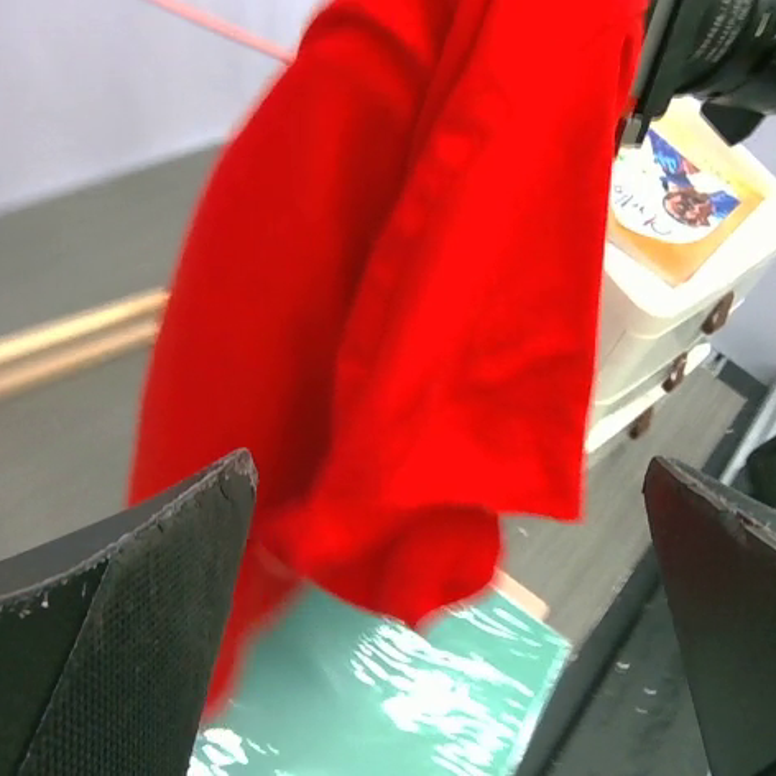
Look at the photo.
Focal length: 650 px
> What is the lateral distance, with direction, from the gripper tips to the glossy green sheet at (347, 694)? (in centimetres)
8.3 centimetres left
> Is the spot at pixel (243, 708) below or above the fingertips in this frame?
below
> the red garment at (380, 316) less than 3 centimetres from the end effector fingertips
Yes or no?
no
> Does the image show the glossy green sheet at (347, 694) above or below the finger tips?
below
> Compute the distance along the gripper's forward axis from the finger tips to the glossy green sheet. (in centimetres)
4.0 centimetres
